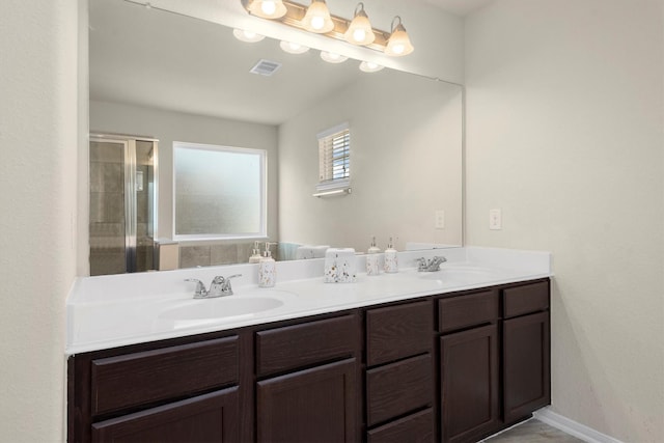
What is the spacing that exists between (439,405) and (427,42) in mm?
2039

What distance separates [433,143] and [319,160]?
33.2 inches

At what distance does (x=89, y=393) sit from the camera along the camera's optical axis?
38.5 inches

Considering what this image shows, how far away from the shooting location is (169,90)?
5.39ft

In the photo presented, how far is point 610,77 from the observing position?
1812 millimetres

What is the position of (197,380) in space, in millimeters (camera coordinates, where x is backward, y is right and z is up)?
(-1112, -389, -460)

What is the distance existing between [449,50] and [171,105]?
1776 mm

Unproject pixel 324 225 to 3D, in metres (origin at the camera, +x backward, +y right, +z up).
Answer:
(-2.03, -0.04, -0.02)

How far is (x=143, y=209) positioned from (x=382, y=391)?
3.97 feet

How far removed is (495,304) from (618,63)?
4.13 ft

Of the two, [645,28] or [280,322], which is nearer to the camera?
[280,322]

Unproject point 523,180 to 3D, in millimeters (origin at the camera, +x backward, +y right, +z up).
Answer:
(-2186, 1090, 236)

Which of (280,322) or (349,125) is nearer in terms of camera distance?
(280,322)

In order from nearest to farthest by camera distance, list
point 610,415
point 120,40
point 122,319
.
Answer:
1. point 122,319
2. point 120,40
3. point 610,415

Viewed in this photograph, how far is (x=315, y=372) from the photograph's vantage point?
1308 mm

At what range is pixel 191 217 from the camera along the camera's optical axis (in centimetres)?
171

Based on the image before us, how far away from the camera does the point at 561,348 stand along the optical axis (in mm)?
2047

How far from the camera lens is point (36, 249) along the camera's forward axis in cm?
83

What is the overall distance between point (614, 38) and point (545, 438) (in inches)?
77.8

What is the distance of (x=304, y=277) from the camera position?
75.7 inches

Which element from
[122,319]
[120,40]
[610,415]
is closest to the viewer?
[122,319]

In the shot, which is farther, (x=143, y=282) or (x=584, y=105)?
(x=584, y=105)

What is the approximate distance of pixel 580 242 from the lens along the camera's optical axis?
194 centimetres
